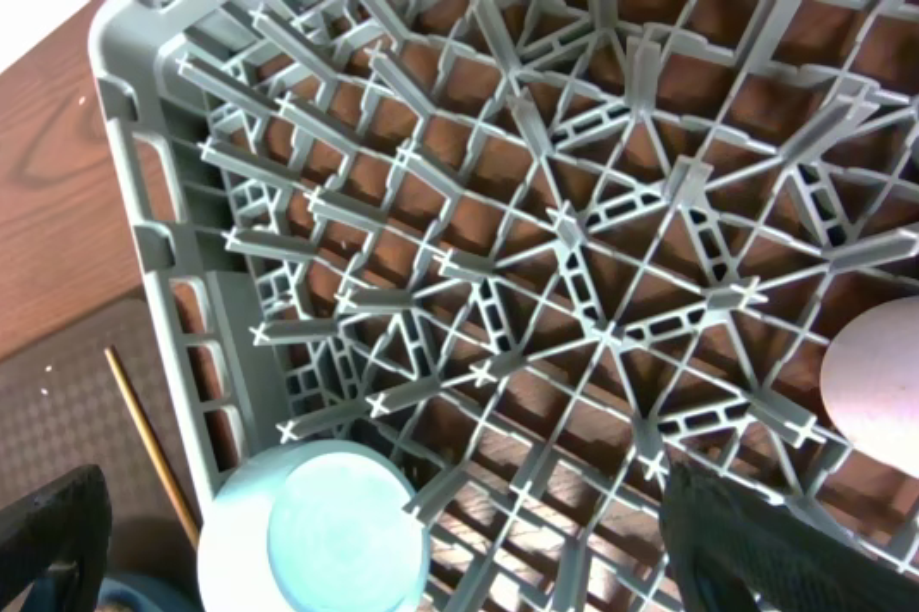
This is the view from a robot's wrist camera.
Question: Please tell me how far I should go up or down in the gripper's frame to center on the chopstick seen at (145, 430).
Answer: down: 18.9cm

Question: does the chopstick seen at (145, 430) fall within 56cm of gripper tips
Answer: yes

